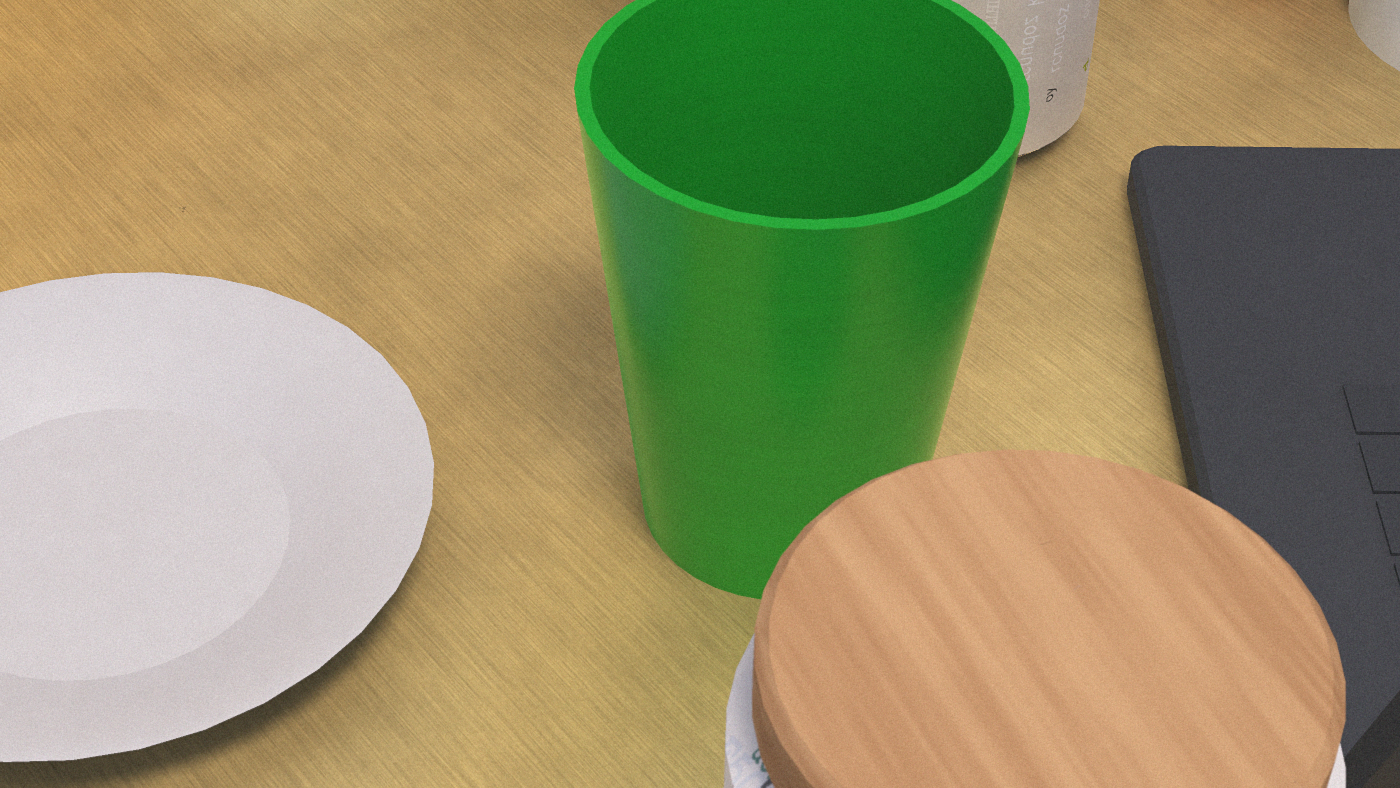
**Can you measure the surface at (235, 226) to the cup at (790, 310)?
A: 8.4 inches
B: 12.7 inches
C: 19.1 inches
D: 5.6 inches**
A

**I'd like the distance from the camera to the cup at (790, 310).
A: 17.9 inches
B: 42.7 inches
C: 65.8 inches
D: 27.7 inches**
A

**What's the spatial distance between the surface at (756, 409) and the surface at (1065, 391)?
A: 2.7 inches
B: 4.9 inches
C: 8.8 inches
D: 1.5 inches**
B

